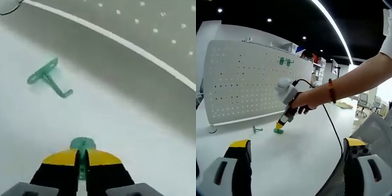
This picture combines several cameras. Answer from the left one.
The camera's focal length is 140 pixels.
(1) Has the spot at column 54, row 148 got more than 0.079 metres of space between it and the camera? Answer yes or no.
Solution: yes
